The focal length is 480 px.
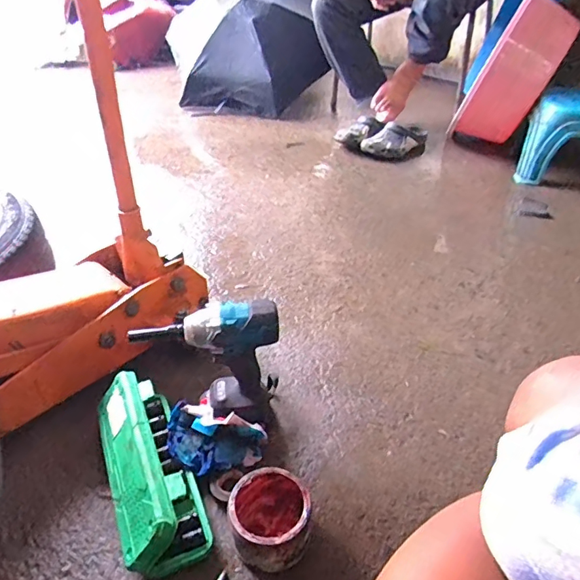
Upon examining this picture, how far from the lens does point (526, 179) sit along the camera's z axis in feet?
5.011

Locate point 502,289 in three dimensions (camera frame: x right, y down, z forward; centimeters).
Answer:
(46.0, -0.1, 106.0)

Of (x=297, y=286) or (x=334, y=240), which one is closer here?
(x=297, y=286)

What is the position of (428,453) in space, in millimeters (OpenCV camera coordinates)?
(212, 251, 735)

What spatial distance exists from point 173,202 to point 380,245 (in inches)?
24.24

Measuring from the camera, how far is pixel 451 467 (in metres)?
0.714

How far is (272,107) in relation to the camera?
1.944 metres

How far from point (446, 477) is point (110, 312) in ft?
1.921

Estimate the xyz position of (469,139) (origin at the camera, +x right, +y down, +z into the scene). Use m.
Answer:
(0.634, -0.530, 1.745)

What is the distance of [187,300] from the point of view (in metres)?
0.883

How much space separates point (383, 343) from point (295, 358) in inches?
6.80

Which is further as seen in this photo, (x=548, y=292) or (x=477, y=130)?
(x=477, y=130)

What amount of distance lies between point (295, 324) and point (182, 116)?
136.2 cm

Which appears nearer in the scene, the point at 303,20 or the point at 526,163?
the point at 526,163

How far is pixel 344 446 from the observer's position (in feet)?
2.440

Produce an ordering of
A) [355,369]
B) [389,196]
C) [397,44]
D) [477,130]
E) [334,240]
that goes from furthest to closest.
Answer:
[397,44] → [477,130] → [389,196] → [334,240] → [355,369]

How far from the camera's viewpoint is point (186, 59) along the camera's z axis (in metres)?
2.086

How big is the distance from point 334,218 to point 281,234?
0.535ft

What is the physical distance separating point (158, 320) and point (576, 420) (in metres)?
0.702

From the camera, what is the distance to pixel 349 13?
1632mm

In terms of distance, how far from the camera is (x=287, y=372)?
0.863 meters

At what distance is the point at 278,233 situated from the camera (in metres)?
1.242

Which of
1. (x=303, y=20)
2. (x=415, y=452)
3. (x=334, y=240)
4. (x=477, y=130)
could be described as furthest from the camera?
(x=303, y=20)
